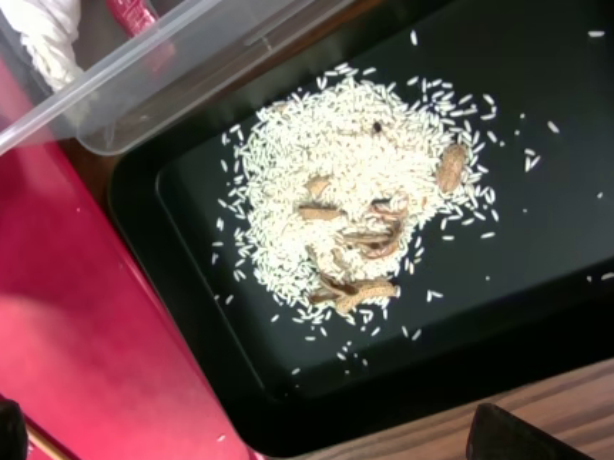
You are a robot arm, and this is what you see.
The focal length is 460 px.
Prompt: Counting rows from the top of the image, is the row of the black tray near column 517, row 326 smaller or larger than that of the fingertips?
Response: The row number is smaller for the black tray near column 517, row 326.

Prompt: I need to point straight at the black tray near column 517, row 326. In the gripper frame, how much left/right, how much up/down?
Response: Go 146 mm to the right and 67 mm down.

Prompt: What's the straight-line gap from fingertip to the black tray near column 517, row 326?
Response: About 212 mm straight-line.

